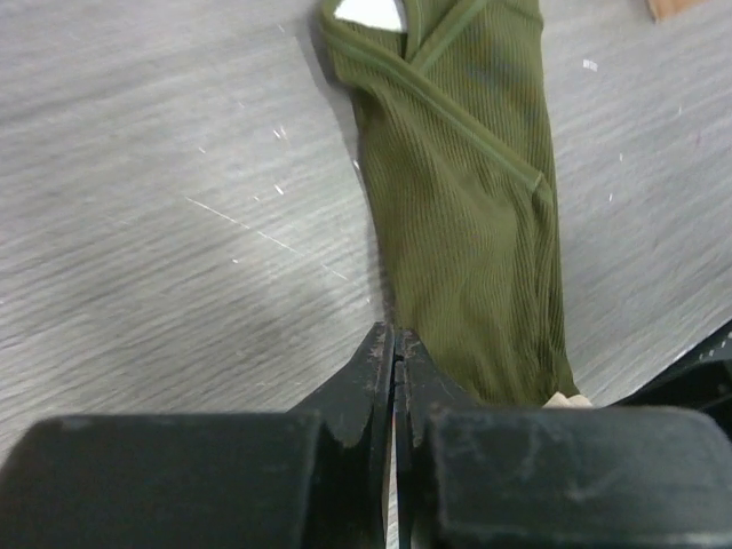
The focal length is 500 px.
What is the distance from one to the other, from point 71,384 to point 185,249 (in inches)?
2.38

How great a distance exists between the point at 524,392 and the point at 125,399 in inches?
6.62

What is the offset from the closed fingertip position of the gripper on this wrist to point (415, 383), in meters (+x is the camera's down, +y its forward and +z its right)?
(0.002, -0.055, 0.002)

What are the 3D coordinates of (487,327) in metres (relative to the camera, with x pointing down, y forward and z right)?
(0.024, 0.220, 0.055)

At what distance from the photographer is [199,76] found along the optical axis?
0.19 m

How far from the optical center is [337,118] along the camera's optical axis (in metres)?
0.21

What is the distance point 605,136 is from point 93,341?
0.26 metres

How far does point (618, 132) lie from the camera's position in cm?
25.9

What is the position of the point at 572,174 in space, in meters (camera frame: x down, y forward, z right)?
(-0.052, 0.249, 0.107)

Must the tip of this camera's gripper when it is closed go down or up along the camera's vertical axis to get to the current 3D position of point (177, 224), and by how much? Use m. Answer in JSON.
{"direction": "up", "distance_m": 0.037}

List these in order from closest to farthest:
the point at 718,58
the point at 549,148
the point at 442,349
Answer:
the point at 442,349 → the point at 549,148 → the point at 718,58

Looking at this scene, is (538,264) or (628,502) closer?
(628,502)

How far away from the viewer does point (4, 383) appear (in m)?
0.17

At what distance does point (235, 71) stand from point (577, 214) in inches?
6.94

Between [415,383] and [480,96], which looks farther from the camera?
[480,96]

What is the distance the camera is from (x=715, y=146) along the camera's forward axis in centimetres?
28.5

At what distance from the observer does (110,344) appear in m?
0.18

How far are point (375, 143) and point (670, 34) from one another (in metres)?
0.20

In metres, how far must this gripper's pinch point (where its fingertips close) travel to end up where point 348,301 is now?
0.06

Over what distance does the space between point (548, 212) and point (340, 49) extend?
11.9 cm

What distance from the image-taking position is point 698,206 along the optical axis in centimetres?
28.0

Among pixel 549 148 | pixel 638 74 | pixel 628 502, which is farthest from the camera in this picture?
pixel 638 74

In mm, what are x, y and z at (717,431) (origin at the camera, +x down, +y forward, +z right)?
(11, 33, 25)

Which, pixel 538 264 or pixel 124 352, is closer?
pixel 124 352

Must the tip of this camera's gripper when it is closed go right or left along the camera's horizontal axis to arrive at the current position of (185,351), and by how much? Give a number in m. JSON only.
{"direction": "left", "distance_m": 0.075}

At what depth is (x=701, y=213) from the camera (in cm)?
28.2

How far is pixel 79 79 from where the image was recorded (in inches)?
6.99
